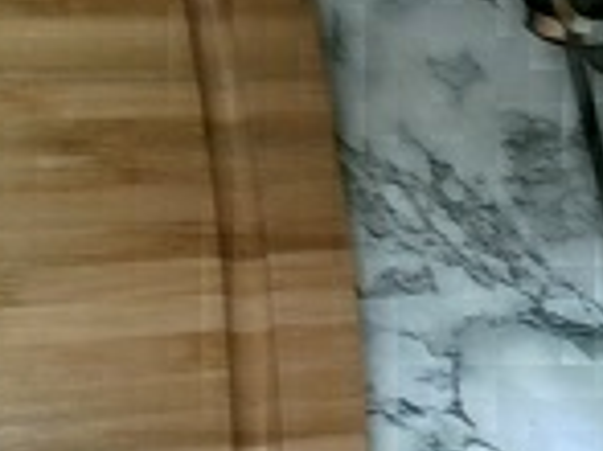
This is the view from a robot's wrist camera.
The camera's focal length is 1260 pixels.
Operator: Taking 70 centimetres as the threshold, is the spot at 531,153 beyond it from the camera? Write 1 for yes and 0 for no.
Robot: 0
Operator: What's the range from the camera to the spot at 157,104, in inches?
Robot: roughly 10.1 inches
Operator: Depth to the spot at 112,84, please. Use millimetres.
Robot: roughly 257 millimetres
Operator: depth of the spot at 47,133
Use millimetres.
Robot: roughly 253 millimetres
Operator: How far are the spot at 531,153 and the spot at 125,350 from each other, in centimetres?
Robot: roughly 10.1 centimetres
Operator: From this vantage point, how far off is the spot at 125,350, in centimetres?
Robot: roughly 24.4 centimetres
